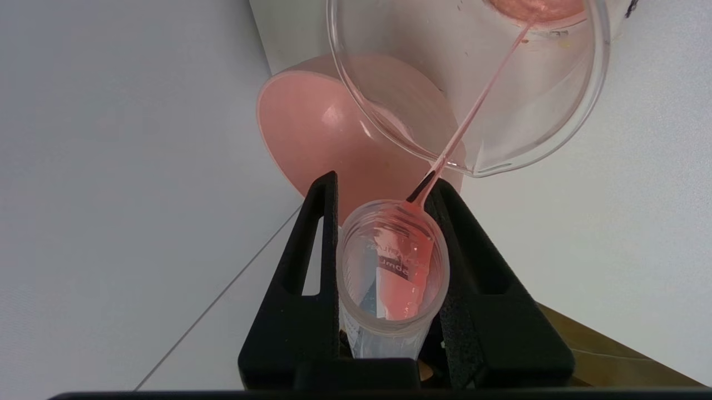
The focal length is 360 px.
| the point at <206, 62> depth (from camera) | 0.275 meters |
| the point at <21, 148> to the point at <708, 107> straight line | 0.353 meters |
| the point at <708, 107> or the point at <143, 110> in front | the point at <708, 107> |
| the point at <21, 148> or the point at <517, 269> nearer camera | the point at <21, 148> |
